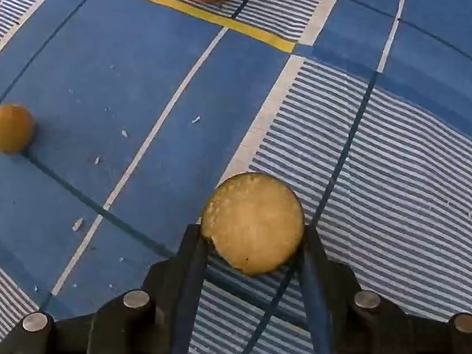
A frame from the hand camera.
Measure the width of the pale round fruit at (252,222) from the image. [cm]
3.4 centimeters
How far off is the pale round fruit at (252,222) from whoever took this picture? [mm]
104 millimeters
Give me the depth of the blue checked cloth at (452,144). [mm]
136 millimeters
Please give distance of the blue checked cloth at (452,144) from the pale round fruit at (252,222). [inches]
3.9 inches
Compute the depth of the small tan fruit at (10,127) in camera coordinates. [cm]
12.4 centimeters
